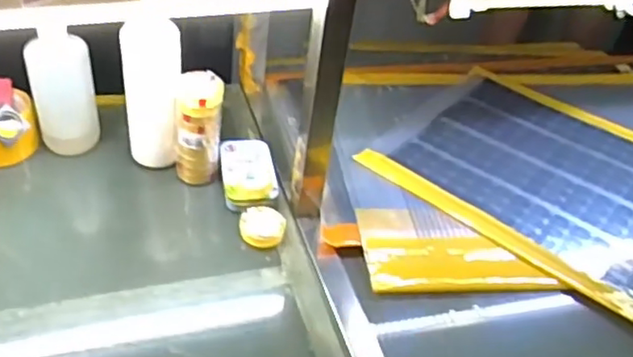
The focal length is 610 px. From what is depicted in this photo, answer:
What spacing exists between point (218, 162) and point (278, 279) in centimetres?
17.2

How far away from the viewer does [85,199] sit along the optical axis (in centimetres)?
80.5

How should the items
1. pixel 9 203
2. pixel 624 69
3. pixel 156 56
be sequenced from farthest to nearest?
pixel 624 69
pixel 9 203
pixel 156 56

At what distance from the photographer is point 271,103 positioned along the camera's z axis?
913 mm

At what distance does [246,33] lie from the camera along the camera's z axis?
84.8 centimetres

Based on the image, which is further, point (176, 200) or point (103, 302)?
point (176, 200)

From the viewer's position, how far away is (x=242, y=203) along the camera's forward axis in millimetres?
714

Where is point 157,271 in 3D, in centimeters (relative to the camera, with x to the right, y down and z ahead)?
(-23.5, 13.6, 87.0)

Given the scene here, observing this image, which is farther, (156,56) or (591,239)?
(591,239)

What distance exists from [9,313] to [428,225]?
47.4 centimetres

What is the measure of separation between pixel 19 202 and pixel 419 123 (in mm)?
549

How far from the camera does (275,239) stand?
2.253 feet

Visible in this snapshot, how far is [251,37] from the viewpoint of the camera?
853mm

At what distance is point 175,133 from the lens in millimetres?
704

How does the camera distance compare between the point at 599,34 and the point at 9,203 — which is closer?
the point at 9,203

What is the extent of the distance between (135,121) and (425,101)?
1.391 feet

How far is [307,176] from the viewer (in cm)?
68.6

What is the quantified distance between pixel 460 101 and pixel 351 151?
8.14 inches

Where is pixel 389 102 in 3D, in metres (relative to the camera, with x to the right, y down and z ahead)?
(0.100, -0.108, 0.912)

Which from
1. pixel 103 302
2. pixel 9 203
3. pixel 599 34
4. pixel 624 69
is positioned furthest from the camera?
pixel 599 34

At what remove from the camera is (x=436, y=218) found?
0.755m

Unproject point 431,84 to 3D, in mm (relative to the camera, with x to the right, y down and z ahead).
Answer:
(164, -139, 948)

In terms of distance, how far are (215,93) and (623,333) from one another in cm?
51.5
